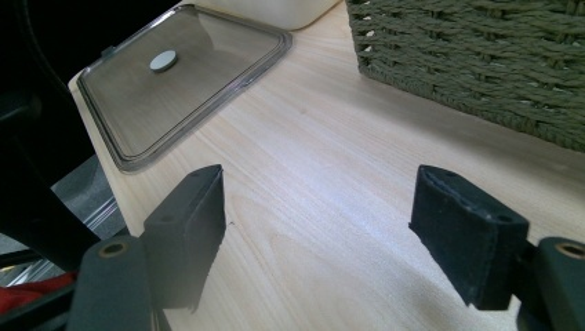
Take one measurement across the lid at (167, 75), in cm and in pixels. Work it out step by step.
Real size ≈ 20.2 cm
Edges: (99, 130), (239, 19)
Size in pixels = √((239 - 99)² + (130 - 19)²) = 179 px
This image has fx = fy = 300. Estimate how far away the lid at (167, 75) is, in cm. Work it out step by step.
Depth = focal length · real size / size in pixels = 300 · 20.2 / 179 = 33.9 cm
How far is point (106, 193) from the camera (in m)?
1.293
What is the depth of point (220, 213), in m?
0.098
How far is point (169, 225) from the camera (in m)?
0.068
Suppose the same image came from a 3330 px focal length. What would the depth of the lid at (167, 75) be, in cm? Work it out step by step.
Depth = focal length · real size / size in pixels = 3330 · 20.2 / 179 = 375.8 cm
